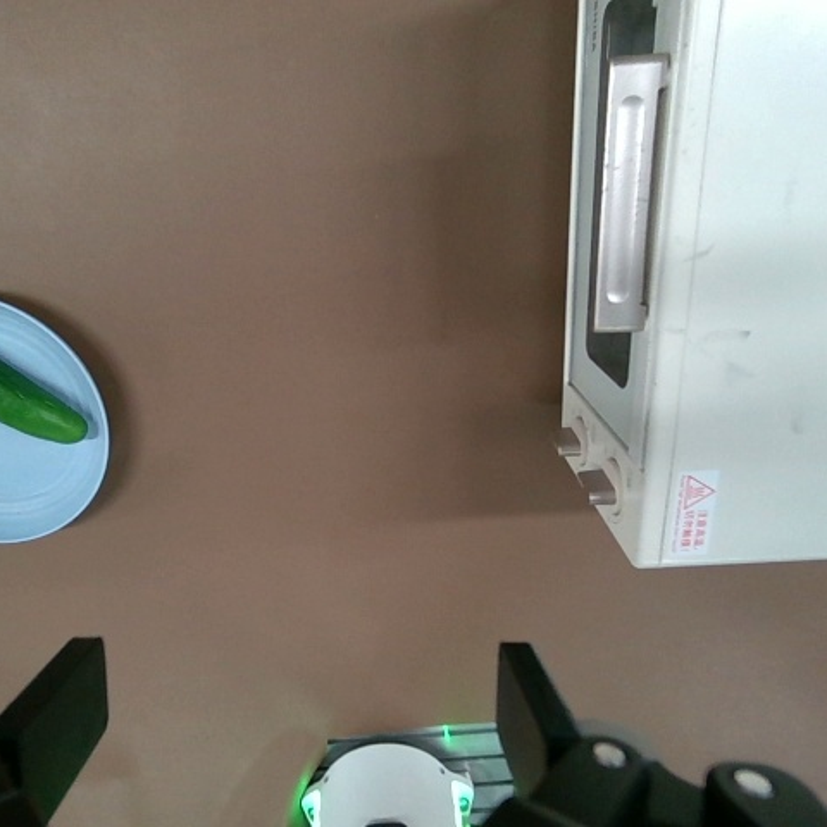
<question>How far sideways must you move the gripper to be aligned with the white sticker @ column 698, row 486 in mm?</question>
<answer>201 mm to the right</answer>
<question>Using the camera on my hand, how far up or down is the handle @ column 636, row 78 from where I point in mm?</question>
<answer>190 mm up</answer>
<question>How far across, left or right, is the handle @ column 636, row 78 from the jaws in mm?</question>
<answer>141 mm to the right</answer>
